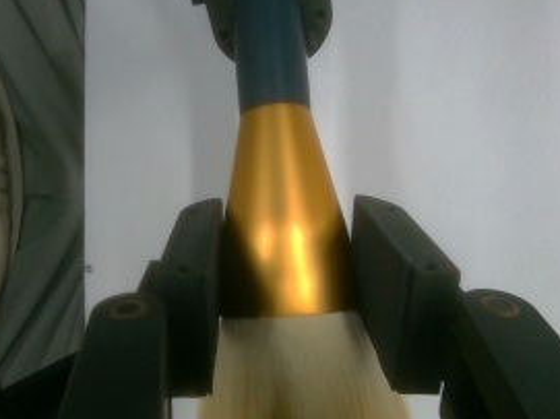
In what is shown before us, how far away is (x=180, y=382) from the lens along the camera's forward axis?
7.2 centimetres

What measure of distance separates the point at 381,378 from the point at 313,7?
81 millimetres

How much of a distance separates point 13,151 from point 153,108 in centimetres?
13.5

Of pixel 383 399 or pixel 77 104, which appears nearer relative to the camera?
pixel 383 399

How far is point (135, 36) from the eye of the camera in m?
0.18

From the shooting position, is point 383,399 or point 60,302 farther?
point 60,302

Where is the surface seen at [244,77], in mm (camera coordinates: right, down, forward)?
(-7, -27, 92)

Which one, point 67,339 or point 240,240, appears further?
point 67,339

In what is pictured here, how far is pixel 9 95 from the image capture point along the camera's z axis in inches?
9.72

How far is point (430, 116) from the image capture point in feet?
0.58

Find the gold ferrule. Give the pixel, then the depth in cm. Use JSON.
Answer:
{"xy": [286, 213], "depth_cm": 8.3}

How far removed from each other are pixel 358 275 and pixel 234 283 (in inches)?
0.96

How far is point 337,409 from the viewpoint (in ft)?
0.26

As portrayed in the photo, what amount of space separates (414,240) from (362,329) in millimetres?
20

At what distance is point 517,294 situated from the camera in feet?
0.60

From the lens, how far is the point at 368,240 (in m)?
0.09

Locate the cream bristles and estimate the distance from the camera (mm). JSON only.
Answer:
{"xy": [306, 391], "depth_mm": 78}

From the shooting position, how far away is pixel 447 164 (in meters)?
0.18

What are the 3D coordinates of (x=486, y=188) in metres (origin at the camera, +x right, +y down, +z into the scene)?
(0.080, -0.008, 0.180)
